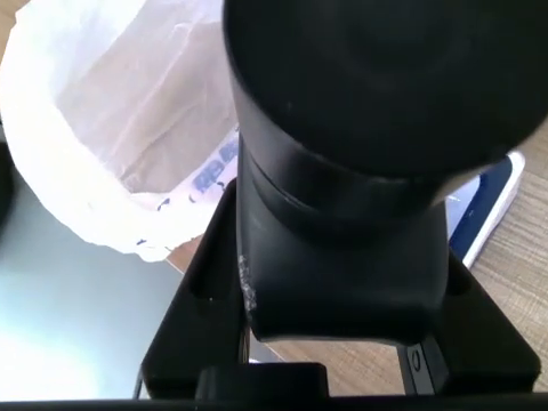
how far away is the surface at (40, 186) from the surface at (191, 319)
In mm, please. Approx. 288 mm
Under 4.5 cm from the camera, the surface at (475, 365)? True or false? False
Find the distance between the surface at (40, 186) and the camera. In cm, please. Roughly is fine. Approx. 31 cm
